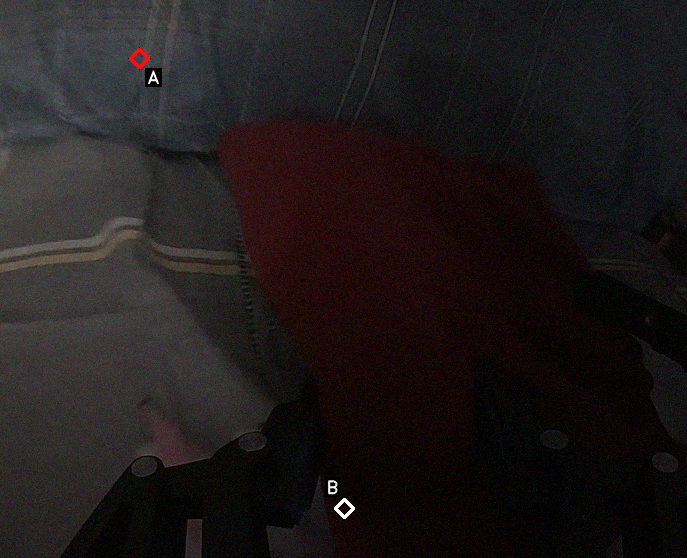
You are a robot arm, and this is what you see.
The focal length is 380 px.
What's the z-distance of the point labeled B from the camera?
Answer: Approximately 96 mm.
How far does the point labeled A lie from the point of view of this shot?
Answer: Looks like 178 mm.
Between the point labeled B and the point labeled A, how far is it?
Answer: Around 245 mm.
